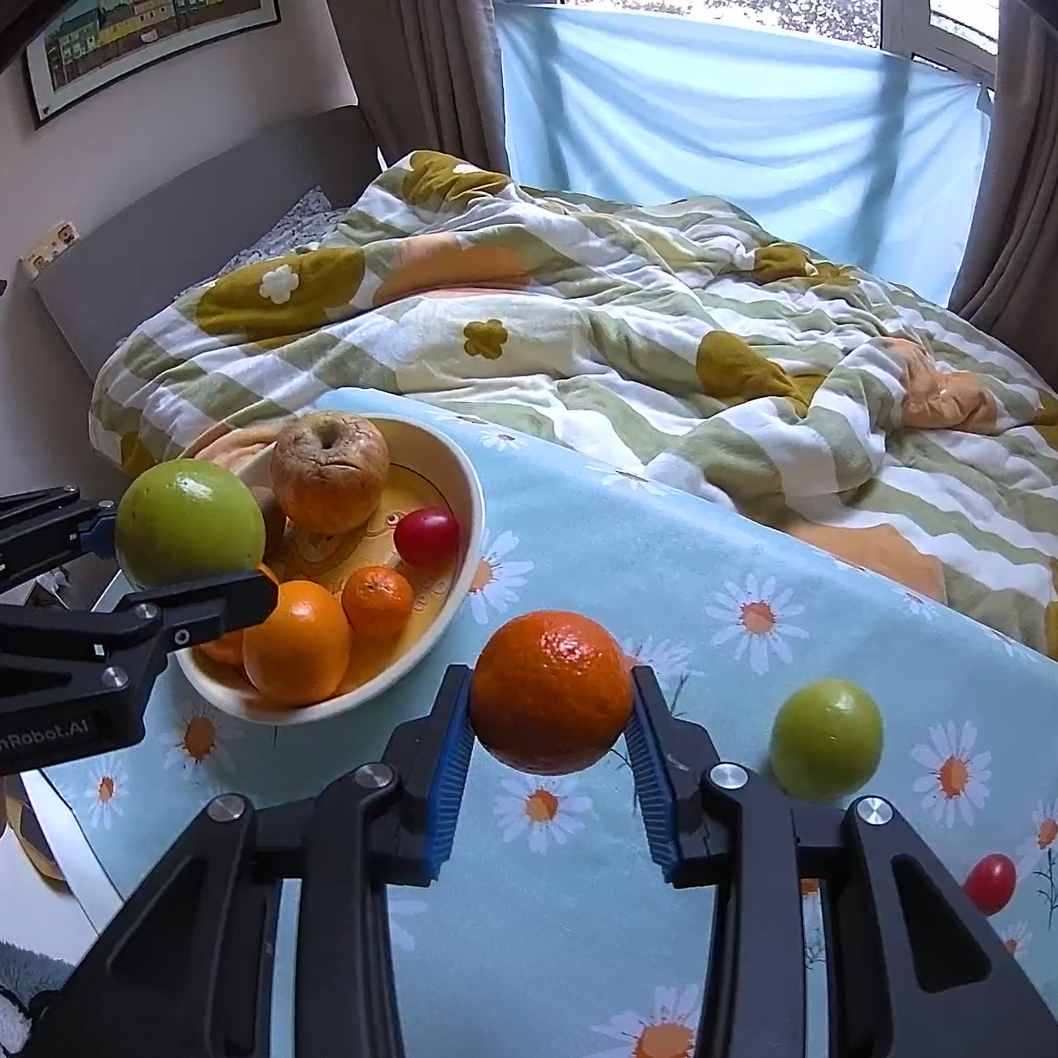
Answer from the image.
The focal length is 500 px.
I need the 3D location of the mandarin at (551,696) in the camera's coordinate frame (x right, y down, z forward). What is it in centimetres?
0.1, 2.7, 9.5
